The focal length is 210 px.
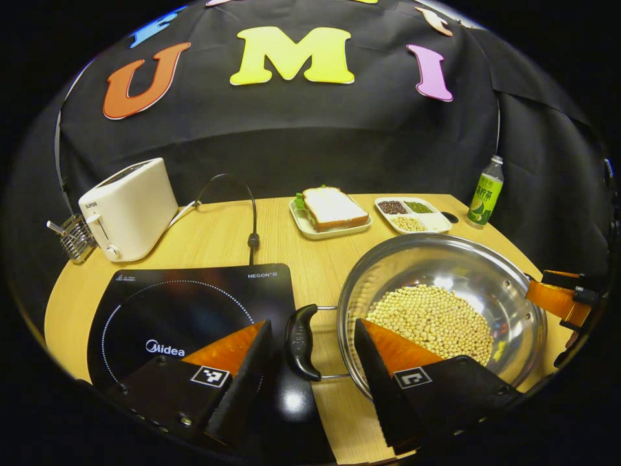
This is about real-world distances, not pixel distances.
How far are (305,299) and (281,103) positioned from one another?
0.52m

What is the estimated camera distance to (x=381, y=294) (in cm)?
21.3

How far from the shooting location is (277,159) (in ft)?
1.70

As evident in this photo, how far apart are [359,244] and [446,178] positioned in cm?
51.1

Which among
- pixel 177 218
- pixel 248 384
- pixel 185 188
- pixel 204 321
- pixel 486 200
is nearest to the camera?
pixel 248 384

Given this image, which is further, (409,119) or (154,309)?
(409,119)

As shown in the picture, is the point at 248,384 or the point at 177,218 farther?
the point at 177,218

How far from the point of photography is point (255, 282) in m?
0.22

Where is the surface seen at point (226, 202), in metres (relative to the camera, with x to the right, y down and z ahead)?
(-0.215, -0.087, 0.491)

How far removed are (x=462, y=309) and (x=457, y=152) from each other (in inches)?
23.75

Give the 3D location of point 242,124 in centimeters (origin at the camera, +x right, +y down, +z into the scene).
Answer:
(-17.9, -31.7, 44.5)

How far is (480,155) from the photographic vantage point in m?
0.50

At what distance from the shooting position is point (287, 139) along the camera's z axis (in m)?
0.49

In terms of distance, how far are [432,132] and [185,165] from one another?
72.7 centimetres

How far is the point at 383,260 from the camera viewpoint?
206 millimetres

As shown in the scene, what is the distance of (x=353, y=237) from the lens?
355 millimetres

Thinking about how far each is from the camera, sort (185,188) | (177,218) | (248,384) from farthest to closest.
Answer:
(185,188), (177,218), (248,384)

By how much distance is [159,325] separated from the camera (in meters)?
0.15

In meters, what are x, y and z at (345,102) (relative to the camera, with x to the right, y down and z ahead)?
(0.090, -0.405, 0.455)

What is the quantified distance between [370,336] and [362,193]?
57.1cm

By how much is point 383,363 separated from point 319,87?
0.62 meters

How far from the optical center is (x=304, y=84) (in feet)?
1.35

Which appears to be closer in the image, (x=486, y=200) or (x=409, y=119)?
(x=486, y=200)
